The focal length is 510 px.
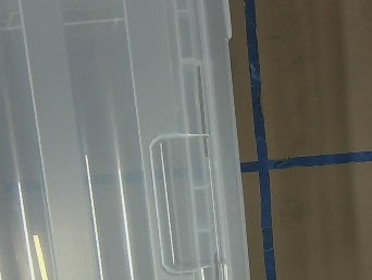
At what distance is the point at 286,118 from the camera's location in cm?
48.0

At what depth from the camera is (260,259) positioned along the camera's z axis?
49.3 cm

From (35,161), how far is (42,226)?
59mm

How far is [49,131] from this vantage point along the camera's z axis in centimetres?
47.2

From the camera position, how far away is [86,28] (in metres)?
0.465

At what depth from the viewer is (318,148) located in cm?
48.0

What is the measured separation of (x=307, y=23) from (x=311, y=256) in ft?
0.740

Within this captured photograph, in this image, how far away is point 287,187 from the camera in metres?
0.485

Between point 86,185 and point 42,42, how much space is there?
0.426 feet

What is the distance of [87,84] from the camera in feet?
1.535

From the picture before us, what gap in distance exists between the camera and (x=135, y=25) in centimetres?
45.6

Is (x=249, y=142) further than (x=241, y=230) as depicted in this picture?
Yes

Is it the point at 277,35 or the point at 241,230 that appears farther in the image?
the point at 277,35

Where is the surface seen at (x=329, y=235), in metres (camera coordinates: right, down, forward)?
(0.142, 0.095, 0.485)

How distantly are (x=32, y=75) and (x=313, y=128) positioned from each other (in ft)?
0.854

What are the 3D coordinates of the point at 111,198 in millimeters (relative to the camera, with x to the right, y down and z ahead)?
(-68, 55, 474)

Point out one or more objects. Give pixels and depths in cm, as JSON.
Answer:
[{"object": "lid", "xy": [60, 195], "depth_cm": 47.4}]
